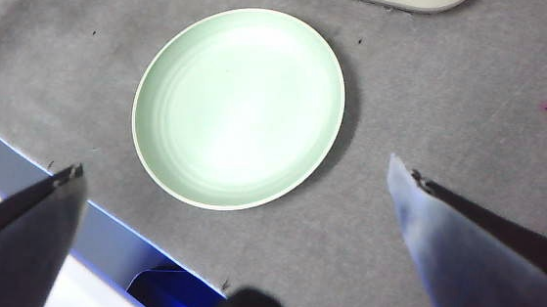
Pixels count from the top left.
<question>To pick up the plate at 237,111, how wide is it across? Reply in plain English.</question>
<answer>Width-wise, the plate at 237,111 comes in at 19.7 centimeters.</answer>
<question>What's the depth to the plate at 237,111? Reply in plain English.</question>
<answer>Measured from the camera, the plate at 237,111 is 41.1 centimeters away.</answer>
